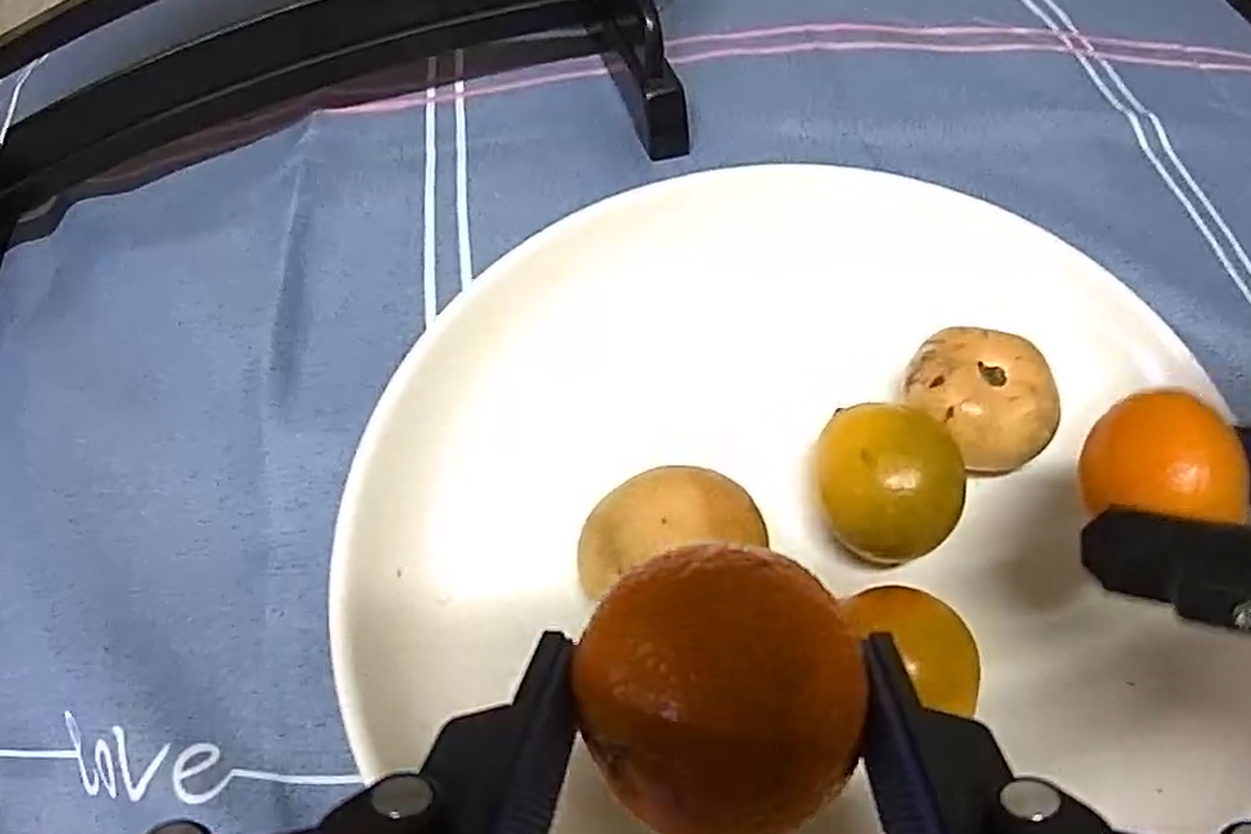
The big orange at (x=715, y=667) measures 1.5 inches across.
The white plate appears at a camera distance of 9.2 inches.
